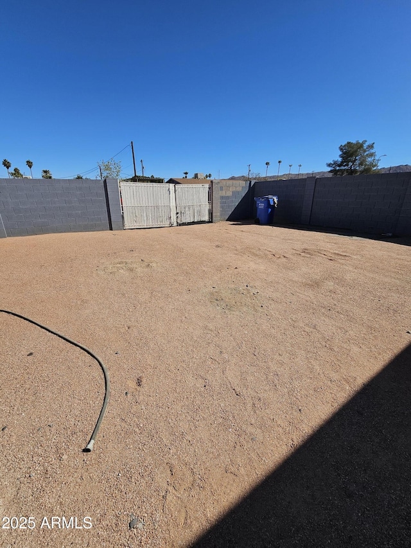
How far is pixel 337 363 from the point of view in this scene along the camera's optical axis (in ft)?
7.96

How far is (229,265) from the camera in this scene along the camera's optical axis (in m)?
5.50

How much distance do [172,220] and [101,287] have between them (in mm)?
8099

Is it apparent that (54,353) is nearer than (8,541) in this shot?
No

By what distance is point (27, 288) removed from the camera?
13.4ft

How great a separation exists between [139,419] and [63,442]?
51 centimetres

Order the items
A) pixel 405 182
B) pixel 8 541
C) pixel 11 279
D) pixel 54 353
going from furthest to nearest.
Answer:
pixel 405 182
pixel 11 279
pixel 54 353
pixel 8 541

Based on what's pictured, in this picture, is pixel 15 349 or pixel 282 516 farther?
pixel 15 349

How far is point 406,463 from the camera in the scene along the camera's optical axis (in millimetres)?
1538

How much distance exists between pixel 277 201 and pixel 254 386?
11.9 meters

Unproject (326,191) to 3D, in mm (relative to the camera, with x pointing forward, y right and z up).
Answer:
(10891, 5520, 3778)

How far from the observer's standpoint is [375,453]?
1598 mm

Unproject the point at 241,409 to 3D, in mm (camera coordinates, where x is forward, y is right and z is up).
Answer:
(1933, 288, -1097)

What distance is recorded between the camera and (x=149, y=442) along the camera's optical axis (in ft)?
5.46

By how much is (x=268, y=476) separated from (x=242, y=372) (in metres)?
0.89

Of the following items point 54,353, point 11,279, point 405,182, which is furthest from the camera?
point 405,182

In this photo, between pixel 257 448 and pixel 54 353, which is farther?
pixel 54 353

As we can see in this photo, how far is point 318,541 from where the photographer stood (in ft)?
3.91

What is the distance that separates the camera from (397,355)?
255 cm

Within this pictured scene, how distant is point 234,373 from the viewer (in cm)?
230

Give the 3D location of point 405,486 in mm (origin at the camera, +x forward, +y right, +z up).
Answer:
(1411, 1182, -1256)

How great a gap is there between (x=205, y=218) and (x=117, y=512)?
12362mm

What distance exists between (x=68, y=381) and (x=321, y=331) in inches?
110
